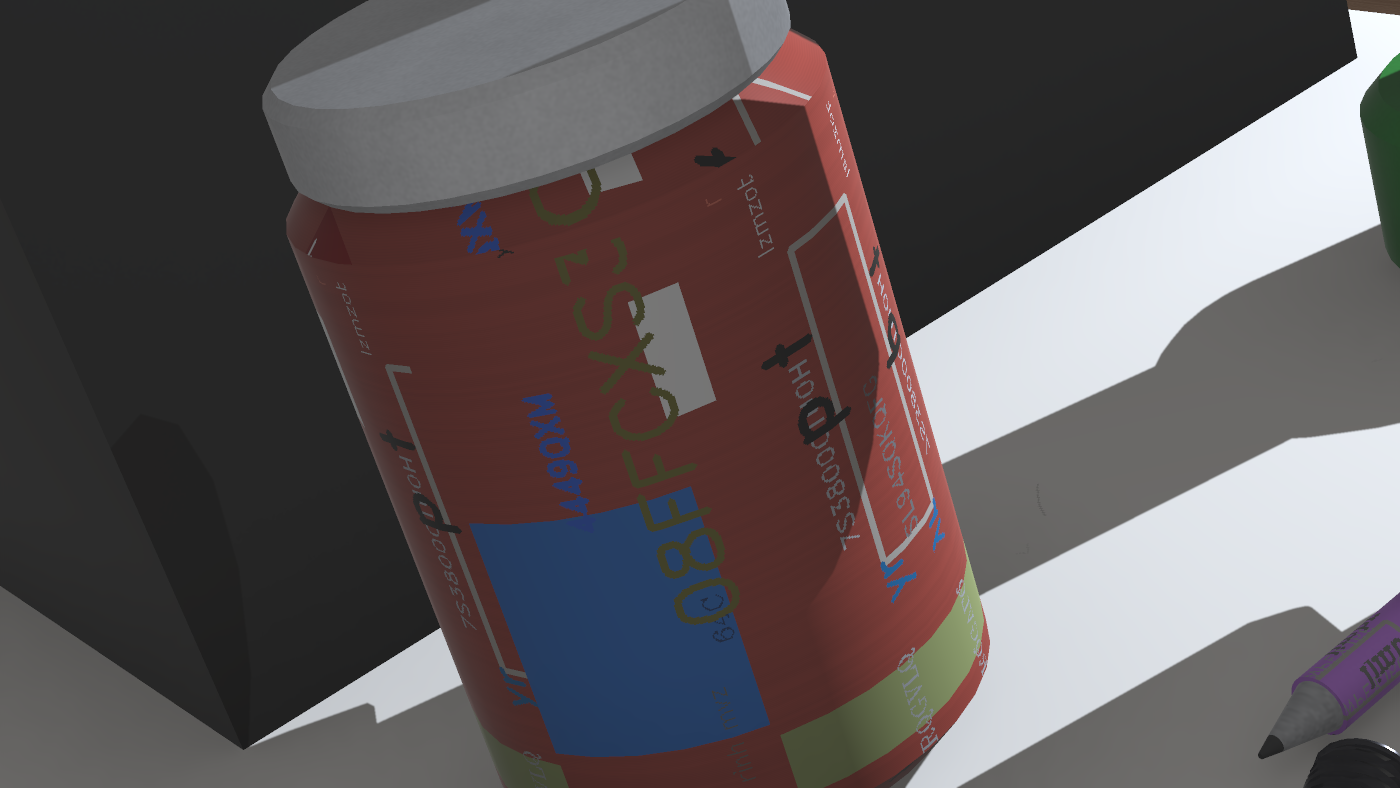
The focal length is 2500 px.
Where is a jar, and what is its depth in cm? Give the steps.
Pixel: (634, 386)
Edges: (377, 465), (899, 316)
Size in the image = sqrt((899 - 377)^2 + (465 - 316)^2) = 543 px
True size: about 7.7 cm
Depth = focal length * true size / size in the image = 2500 * 7.7 / 543 = 35.5 cm
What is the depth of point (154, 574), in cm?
42.3
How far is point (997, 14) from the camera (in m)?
0.503
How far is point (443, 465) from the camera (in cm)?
33.8
